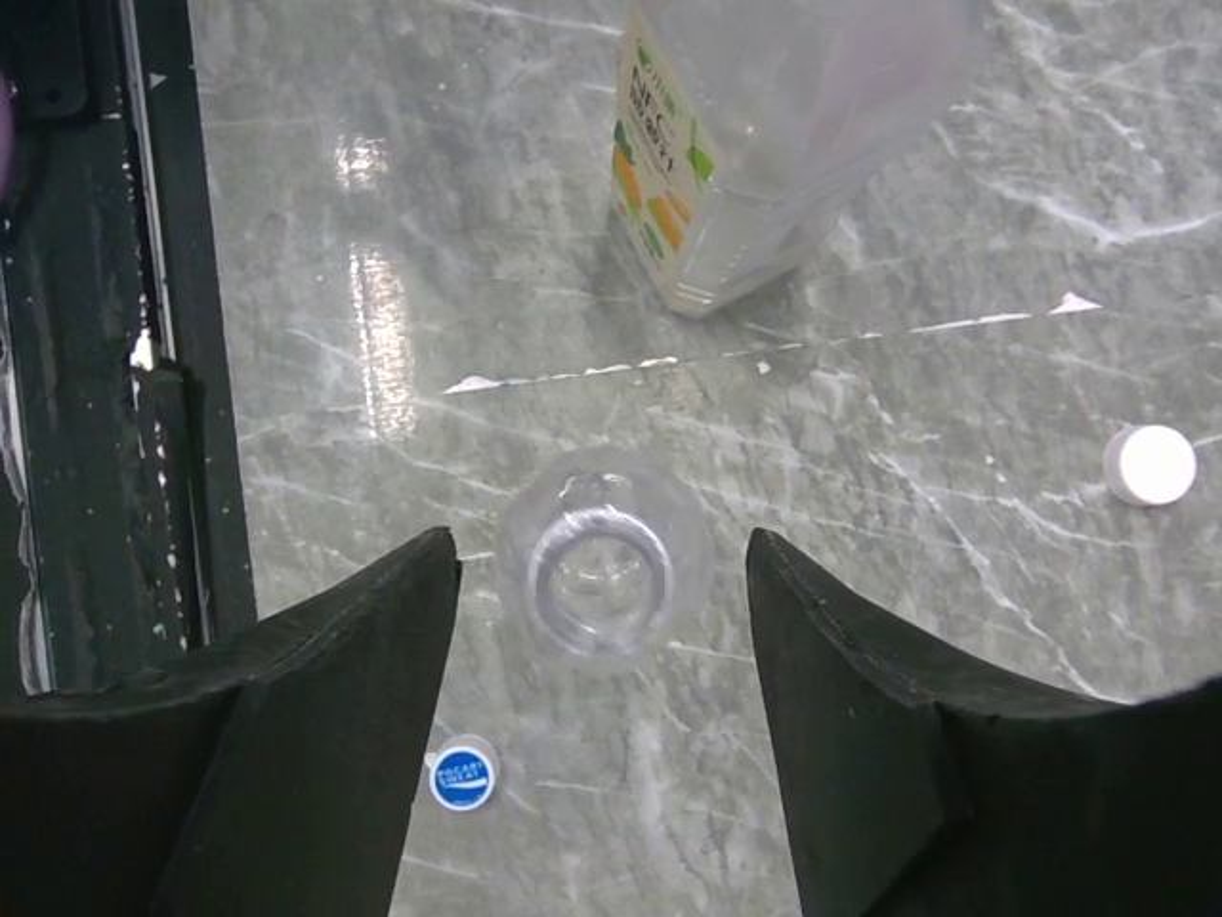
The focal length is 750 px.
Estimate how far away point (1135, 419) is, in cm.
37.4
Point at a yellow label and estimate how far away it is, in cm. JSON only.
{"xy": [663, 161], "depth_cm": 24.6}
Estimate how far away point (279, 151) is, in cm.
36.1
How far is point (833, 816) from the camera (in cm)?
8.6
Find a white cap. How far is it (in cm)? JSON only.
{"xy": [1148, 459], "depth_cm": 36.1}
